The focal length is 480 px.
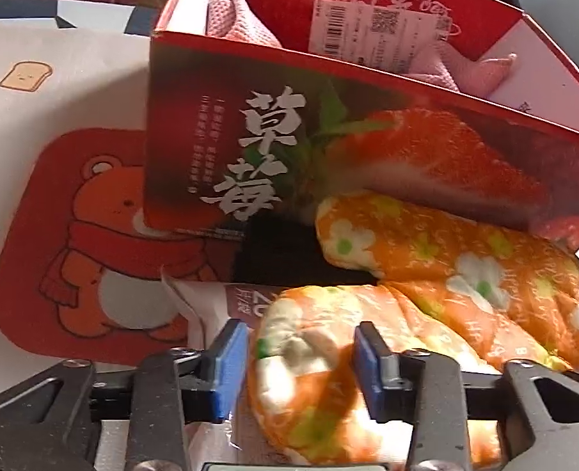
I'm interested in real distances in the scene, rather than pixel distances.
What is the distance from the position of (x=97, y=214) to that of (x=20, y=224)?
5.1cm

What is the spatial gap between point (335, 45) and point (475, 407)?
1.273ft

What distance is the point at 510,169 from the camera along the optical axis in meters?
0.25

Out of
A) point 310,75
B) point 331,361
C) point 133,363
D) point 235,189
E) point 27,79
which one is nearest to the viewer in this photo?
point 331,361

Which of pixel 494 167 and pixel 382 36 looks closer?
pixel 494 167

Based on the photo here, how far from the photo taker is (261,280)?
0.820 feet

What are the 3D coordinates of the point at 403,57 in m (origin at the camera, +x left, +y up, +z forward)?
(-0.109, 0.171, 0.429)

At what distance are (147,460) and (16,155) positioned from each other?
0.30m

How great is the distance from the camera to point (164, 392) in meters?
0.09

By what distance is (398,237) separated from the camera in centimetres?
23.3

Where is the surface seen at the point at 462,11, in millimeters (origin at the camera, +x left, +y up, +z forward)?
(-162, 210, 394)

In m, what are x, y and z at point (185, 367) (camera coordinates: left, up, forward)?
(0.024, -0.031, 0.106)

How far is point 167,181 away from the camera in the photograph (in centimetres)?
25.1

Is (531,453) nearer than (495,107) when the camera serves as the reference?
Yes

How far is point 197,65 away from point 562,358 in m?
0.23

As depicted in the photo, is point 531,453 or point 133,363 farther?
point 133,363

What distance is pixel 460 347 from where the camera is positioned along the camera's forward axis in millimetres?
198

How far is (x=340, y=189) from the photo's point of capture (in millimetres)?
257

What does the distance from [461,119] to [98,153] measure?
23.9cm

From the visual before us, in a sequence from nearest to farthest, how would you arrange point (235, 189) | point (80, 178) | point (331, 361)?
point (331, 361) → point (235, 189) → point (80, 178)

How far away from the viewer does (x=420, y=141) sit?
0.23 m

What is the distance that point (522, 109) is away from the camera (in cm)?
36.2
